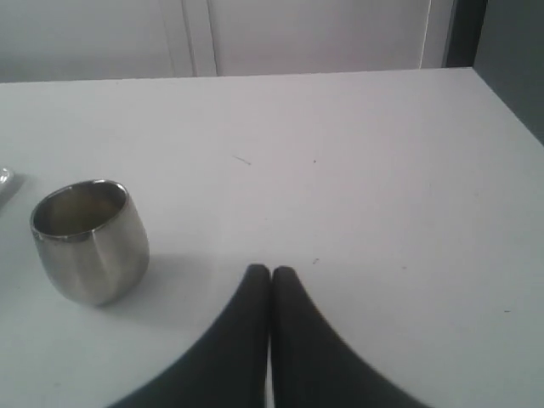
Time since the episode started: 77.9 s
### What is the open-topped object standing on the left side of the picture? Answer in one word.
Cup

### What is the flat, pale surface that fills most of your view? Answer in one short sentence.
It is a white tabletop.

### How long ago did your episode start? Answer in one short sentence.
The episode started 77.9 seconds ago.

### Estimate the real-world distance between the cup near (90,240) and the surface at (208,33). (in inches) Use a full sentence.
The segment joining the cup near (90,240) and the surface at (208,33) has a length of 37.1 inches.

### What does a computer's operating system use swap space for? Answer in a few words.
Extending memory onto disk

### What's the distance from my viewpoint to the surface at (111,59) (inches)? Use a full sentence.
Relative to the camera, the surface at (111,59) sits at a depth of 46.8 inches.

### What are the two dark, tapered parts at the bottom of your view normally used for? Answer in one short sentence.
They are gripper fingers, used for grasping and holding objects.

### Need to know if the cup near (90,240) is further from the camera than the surface at (145,53).
nope

